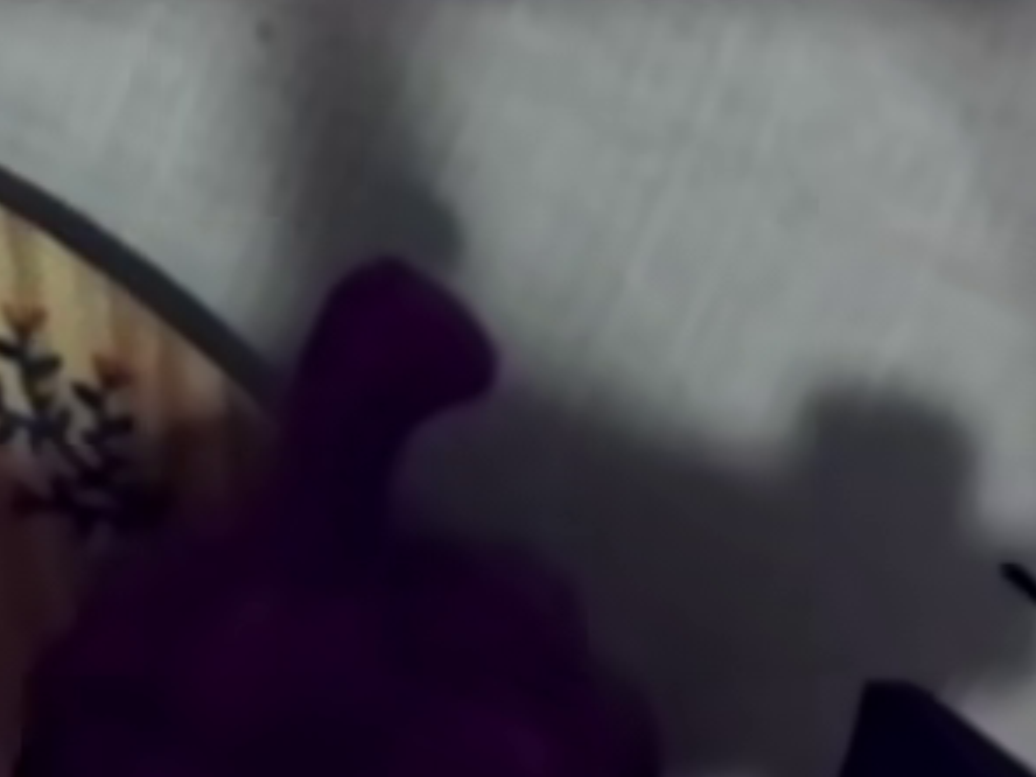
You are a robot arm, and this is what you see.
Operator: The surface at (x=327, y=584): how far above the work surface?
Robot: It's 52 millimetres up.
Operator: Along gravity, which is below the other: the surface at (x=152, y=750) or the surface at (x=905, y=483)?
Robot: It's the surface at (x=905, y=483).
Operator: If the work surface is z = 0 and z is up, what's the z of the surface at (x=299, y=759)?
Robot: Its height is 59 millimetres.
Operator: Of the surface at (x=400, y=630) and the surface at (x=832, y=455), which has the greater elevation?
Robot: The surface at (x=400, y=630) is higher.
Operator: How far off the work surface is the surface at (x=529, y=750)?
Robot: It's 58 millimetres up.
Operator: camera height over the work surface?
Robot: The camera is at 155 millimetres.
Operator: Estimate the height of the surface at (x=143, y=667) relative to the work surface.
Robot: It's 53 millimetres up.
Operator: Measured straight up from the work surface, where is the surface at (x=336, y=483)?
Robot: It's 49 millimetres up.
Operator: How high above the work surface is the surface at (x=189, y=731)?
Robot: It's 57 millimetres up.
